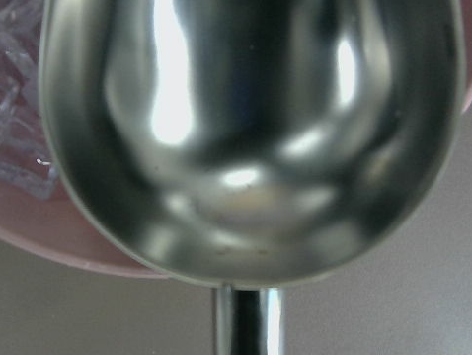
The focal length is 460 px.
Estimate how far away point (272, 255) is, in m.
0.12
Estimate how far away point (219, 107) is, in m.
0.12
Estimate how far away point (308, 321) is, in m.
0.28
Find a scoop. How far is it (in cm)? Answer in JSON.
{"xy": [253, 94], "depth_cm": 11.6}
